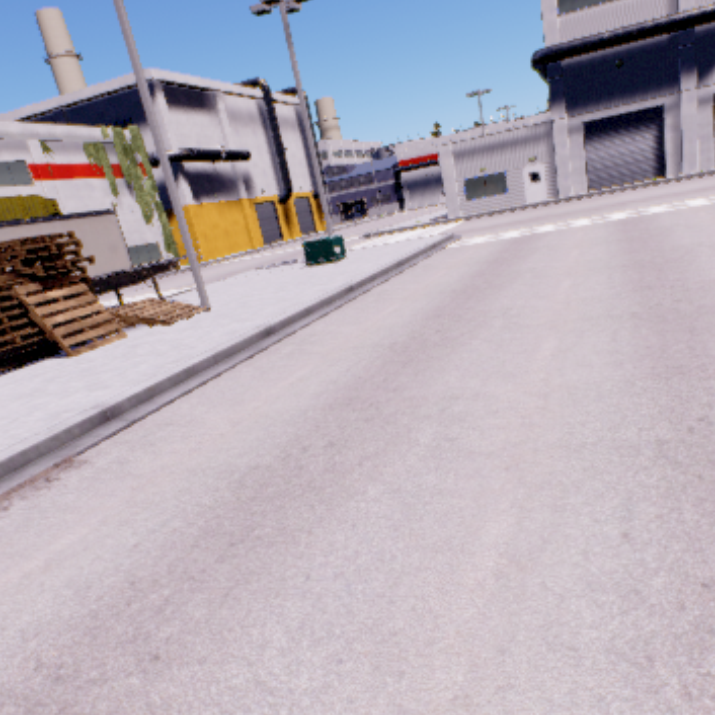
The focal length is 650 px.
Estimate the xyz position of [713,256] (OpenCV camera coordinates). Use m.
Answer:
(7.13, -1.96, 12.89)

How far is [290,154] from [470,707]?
85.1m

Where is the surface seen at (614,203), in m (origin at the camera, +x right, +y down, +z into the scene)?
(13.12, -7.59, 33.48)

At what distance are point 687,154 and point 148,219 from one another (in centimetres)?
4064

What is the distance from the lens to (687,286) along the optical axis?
1061 cm

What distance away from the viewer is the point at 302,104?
28.3 meters

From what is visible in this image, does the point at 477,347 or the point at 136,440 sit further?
the point at 477,347

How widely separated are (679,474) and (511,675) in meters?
2.33

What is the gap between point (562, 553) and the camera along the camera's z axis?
3.78 m

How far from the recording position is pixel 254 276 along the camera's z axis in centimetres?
2980

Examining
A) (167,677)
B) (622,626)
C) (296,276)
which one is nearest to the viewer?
(622,626)

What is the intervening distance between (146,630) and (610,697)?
9.11ft

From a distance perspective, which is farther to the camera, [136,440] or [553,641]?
[136,440]

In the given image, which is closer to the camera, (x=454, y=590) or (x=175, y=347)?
(x=454, y=590)

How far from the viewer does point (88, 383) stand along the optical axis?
11.5 meters

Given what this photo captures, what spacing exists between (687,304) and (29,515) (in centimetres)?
889

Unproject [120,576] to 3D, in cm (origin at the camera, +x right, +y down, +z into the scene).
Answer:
(-175, 164, 474)

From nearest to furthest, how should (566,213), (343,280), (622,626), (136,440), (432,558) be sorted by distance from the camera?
(622,626) < (432,558) < (136,440) < (343,280) < (566,213)

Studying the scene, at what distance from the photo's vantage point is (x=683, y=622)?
117 inches

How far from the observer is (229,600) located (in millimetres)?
4078

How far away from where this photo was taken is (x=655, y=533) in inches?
149

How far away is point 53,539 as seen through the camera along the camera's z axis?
570 cm

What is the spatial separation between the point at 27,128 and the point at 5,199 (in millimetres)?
18540
